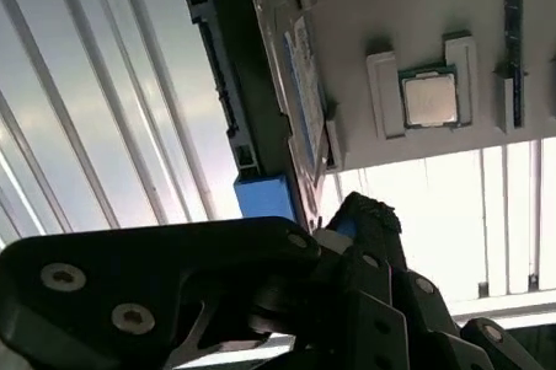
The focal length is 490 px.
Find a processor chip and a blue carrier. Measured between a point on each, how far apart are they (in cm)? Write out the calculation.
Processor chip: at (429, 98), depth ≈ 30.6 cm
Blue carrier: at (266, 193), depth ≈ 18.8 cm
Difference in the image plane ≈ 11.4 cm
Depth difference = 30.6 − 18.8 = 11.8 cm
Total distance = √(difference in the image plane² + depth difference²) = √(11.4² + 11.8²) = 16.4 cm
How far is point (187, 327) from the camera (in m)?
0.096
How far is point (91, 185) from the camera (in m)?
0.367
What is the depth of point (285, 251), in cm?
10.7
